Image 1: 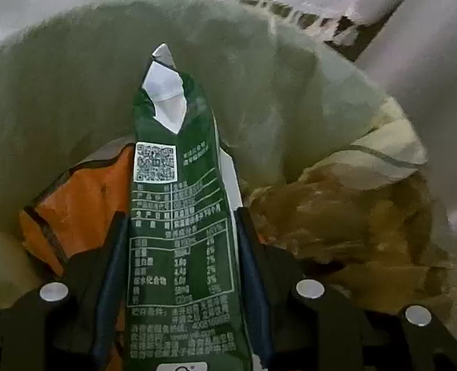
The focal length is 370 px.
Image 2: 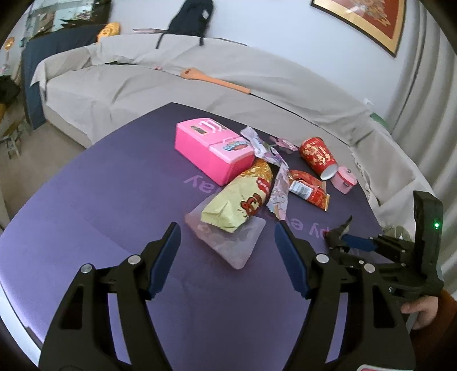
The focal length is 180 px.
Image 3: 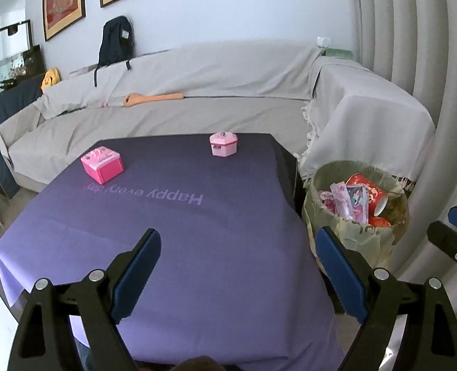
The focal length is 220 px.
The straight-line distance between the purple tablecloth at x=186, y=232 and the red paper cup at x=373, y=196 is 34.1 centimetres.
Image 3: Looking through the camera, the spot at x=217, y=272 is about 25.7 centimetres away.
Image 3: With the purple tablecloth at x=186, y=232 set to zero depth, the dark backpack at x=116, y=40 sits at 75.7 centimetres.
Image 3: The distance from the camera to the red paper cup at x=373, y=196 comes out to 34.6 centimetres.
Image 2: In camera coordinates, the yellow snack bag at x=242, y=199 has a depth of 18.3 centimetres.
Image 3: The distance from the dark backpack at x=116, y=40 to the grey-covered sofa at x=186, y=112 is 91.5 centimetres.
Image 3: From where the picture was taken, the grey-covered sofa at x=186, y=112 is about 85.5 centimetres away.
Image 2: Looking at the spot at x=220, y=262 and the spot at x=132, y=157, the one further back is the spot at x=132, y=157.
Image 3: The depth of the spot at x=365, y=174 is 42.4 centimetres.
